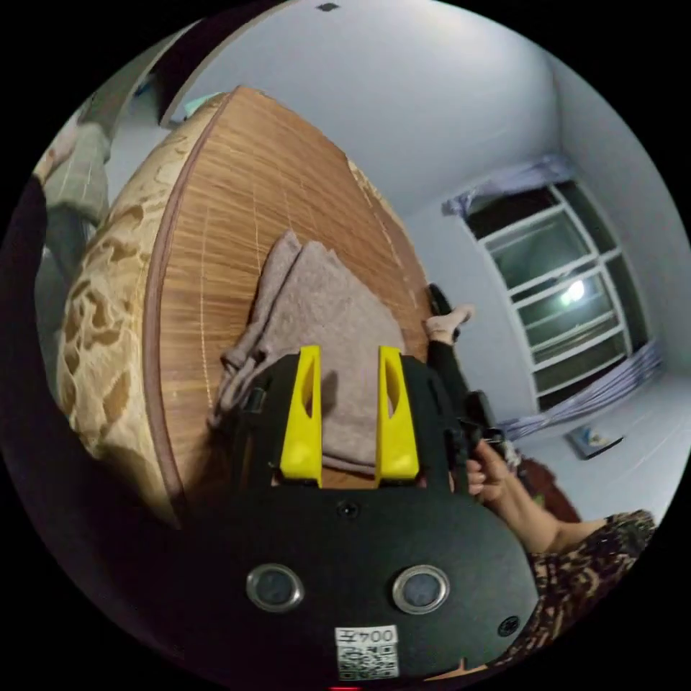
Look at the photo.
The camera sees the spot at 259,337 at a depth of 181 millimeters.
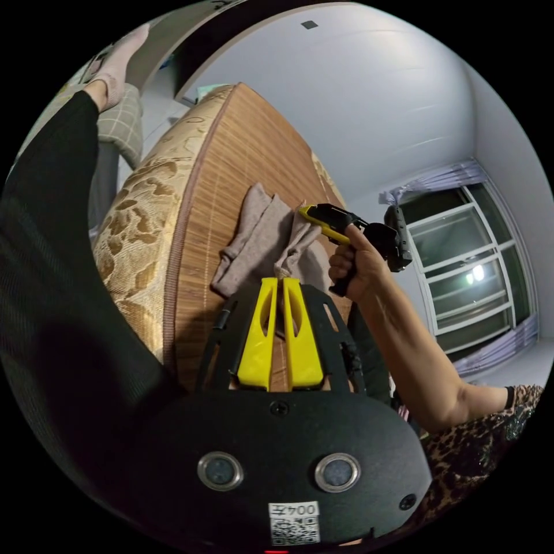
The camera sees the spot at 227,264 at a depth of 232 millimeters.
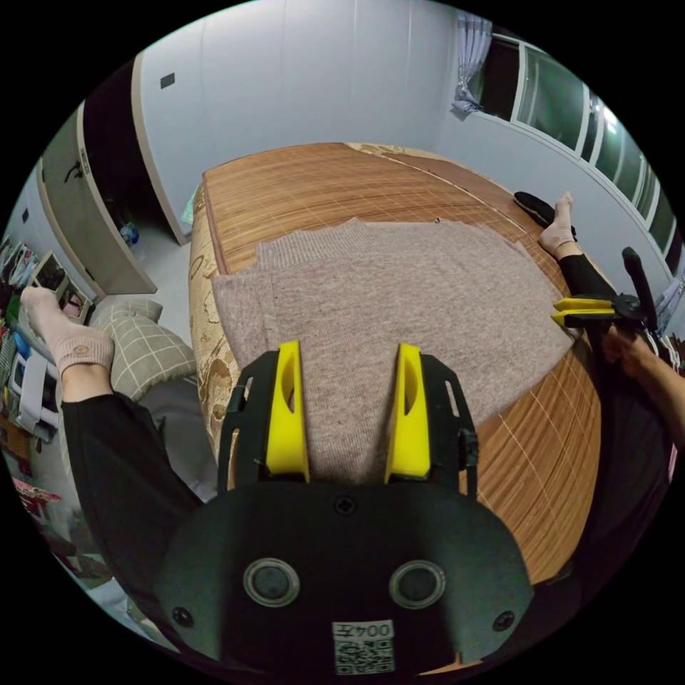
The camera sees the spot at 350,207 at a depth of 364 millimeters.
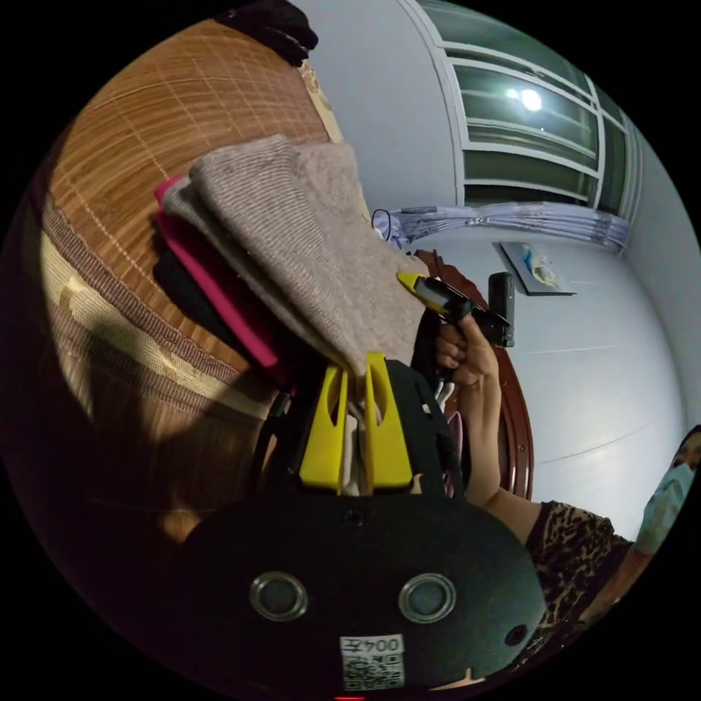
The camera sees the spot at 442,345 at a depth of 256 millimeters.
